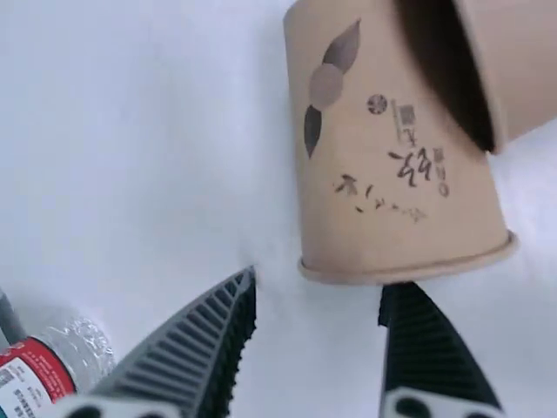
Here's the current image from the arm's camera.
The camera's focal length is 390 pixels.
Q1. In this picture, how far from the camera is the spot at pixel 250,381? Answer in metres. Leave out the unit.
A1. 0.246

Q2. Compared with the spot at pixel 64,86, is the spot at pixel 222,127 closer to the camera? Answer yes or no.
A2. Yes.

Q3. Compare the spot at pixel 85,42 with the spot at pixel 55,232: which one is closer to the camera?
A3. spot at pixel 85,42

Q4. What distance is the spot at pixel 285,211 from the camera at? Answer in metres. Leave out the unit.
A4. 0.205

